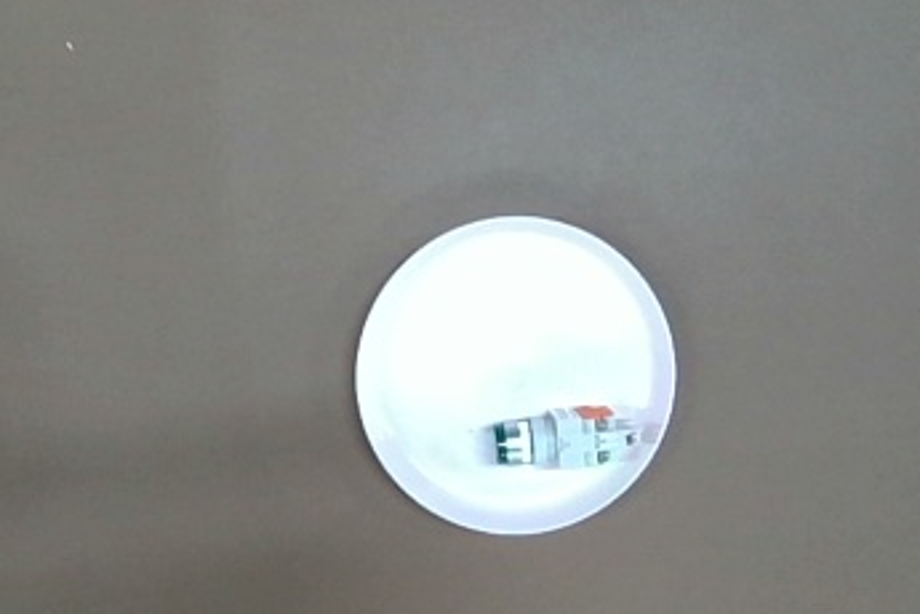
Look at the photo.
The width across the pink plate at pixel <476, 327> works out to 18.7 centimetres.
The picture puts the pink plate at pixel <476, 327> at a depth of 60.7 centimetres.
The distance from the camera to the green-capped switch at pixel <566, 441> comes out to 58.1 centimetres.
